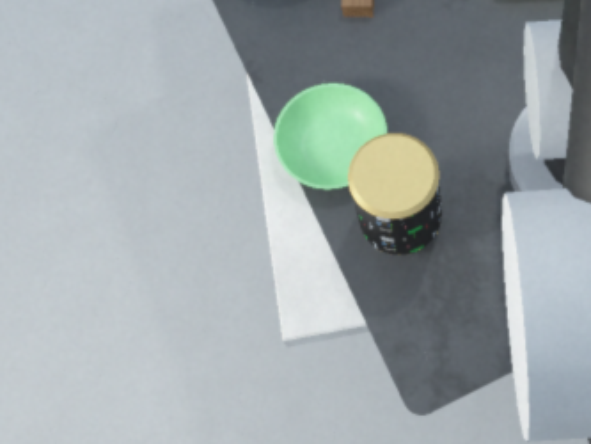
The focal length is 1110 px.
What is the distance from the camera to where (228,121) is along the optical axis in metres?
1.76

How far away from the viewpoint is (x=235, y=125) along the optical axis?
175.7 centimetres

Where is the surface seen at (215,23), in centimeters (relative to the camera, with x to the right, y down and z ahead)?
(-13.2, -32.6, 182.0)

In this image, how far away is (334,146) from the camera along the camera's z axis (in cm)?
102.0

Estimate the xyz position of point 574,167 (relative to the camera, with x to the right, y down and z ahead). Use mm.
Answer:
(117, -22, 459)

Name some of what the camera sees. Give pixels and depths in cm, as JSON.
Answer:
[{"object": "can", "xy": [396, 192], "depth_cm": 88.5}, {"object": "bowl", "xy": [325, 134], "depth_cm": 102.5}]

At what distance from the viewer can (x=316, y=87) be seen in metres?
1.02

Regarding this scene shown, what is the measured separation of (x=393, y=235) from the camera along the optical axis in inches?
36.40

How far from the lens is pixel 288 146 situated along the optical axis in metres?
1.02

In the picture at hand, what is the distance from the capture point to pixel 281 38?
42.04 inches

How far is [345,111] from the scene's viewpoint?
40.42 inches
